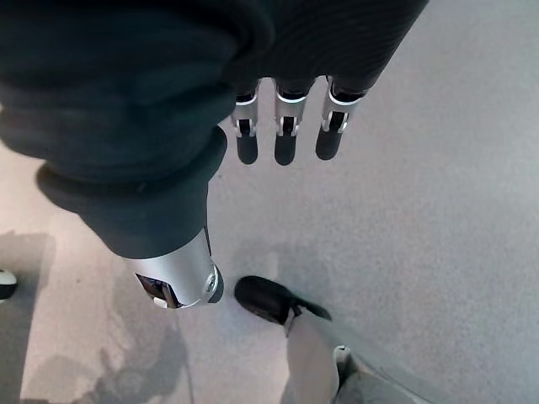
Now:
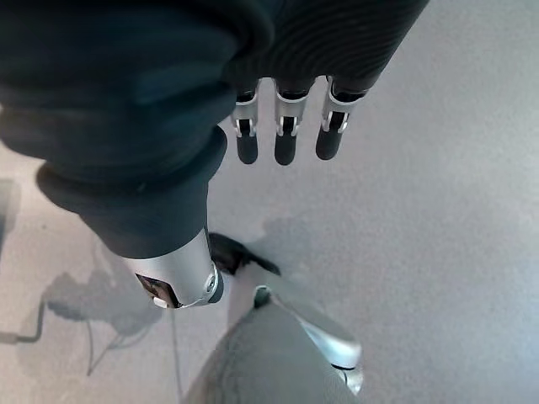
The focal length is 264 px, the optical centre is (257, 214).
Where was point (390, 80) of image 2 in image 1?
[420, 105]
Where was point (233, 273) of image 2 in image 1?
[282, 322]
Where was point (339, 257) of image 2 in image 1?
[396, 295]
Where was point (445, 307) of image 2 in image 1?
[527, 345]
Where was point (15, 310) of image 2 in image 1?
[47, 374]
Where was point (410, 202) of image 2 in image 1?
[465, 228]
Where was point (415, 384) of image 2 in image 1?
out of view
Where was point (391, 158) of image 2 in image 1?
[435, 183]
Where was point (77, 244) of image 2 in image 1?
[112, 297]
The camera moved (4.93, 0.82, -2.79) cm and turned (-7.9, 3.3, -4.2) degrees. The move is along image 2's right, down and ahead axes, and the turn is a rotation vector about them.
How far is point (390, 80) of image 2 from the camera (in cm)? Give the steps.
In image 1: (420, 105)
Lens distortion: small
With the camera's turn undone = (420, 105) rotated by (7.9, -3.3, 4.2) degrees = (418, 77)
Shift in x = 418 - 390 = 28 px
Pixels from centre = 418 - 257 = 161 px
Depth = (focal length * move right - pixels from centre * move ahead) / shift = (264 * 4.93 - 161 * (-2.79)) / 28 = (1301.52 - (-449.19)) / 28 = 1750.71 / 28 = 62.5 cm
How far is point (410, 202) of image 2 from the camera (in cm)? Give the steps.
In image 1: (465, 228)
Lens distortion: small
With the camera's turn undone = (465, 228) rotated by (7.9, -3.3, 4.2) degrees = (441, 206)
Shift in x = 441 - 410 = 31 px
Pixels from centre = 441 - 257 = 184 px
Depth = (focal length * move right - pixels from centre * move ahead) / shift = (264 * 4.93 - 184 * (-2.79)) / 31 = (1301.52 - (-513.36)) / 31 = 1814.88 / 31 = 58.5 cm
